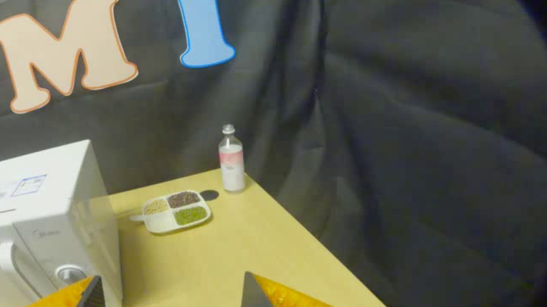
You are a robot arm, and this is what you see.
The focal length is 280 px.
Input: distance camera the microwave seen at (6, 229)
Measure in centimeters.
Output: 18.1 cm.
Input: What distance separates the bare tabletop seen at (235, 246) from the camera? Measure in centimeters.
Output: 49.2 cm.
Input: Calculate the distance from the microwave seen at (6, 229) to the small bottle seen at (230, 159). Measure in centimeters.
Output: 50.7 cm.
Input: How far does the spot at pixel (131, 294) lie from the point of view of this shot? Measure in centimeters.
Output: 35.5 cm.
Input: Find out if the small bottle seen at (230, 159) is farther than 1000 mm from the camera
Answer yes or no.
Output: No.
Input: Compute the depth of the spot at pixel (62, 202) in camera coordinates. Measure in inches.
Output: 9.0 in.
